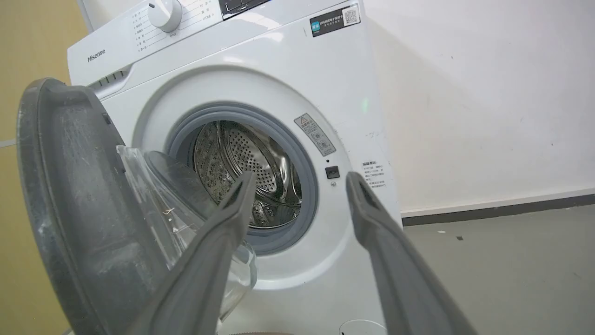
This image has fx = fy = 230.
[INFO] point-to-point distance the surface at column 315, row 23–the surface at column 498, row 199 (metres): 0.91
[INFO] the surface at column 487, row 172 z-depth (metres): 0.78
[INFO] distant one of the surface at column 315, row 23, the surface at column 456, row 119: surface at column 456, row 119
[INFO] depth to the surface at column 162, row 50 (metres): 0.39
